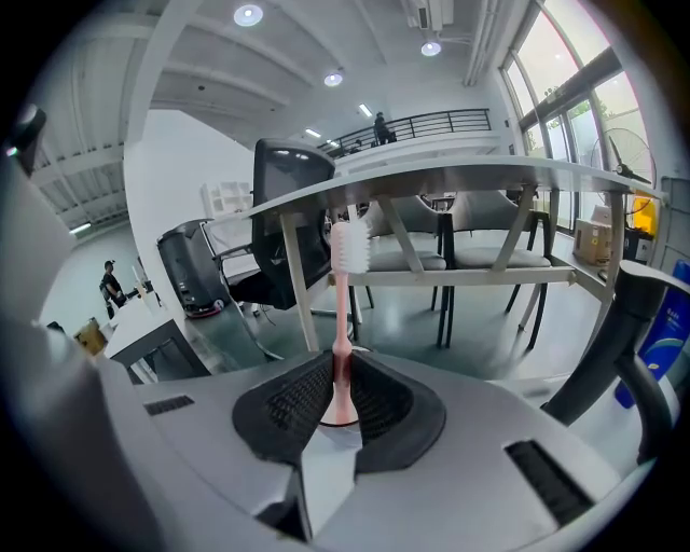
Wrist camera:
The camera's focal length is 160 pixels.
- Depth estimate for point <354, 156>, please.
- About 470.0 centimetres
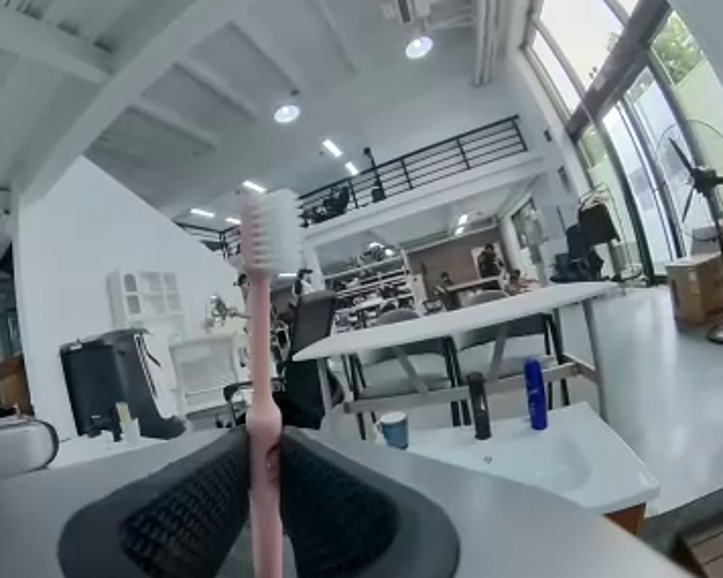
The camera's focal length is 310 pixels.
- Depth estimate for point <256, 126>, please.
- About 652.4 centimetres
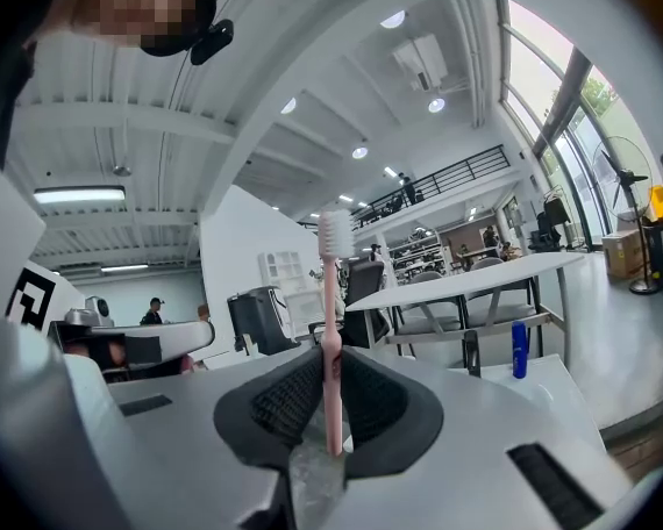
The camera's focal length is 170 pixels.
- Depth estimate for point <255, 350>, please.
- About 116.3 centimetres
